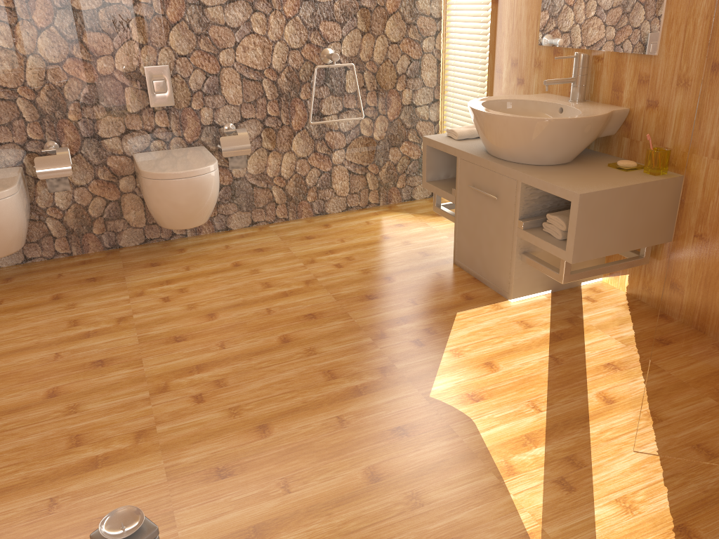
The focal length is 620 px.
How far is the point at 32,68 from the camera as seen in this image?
2908 millimetres

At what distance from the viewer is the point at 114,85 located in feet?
10.1

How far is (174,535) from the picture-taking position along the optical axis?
156cm

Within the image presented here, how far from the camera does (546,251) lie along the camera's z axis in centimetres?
265

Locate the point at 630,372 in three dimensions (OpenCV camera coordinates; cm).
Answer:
(94, 36, 216)

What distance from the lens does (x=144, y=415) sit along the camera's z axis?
2.02 m

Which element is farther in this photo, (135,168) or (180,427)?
(135,168)

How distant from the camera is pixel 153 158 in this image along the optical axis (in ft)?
10.1

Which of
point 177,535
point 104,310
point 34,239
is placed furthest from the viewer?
point 34,239

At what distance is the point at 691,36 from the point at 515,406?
57.2 inches

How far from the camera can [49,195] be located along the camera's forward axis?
313 centimetres

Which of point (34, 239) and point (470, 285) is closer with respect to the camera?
point (470, 285)

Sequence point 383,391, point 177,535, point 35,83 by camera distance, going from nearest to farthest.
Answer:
point 177,535, point 383,391, point 35,83

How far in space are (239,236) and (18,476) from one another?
75.8 inches

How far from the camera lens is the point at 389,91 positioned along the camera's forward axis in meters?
3.66

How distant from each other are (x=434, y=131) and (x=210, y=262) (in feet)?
5.38

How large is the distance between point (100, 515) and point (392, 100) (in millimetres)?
2776

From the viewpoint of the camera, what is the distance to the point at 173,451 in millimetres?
1849

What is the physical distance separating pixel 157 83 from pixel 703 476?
2852 millimetres

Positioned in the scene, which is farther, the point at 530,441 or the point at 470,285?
the point at 470,285

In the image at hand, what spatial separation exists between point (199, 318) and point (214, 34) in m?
1.51

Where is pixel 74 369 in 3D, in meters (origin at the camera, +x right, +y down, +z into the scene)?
(-1.05, 0.37, 2.28)

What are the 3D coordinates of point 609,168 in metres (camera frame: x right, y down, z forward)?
(0.99, -0.40, 2.46)
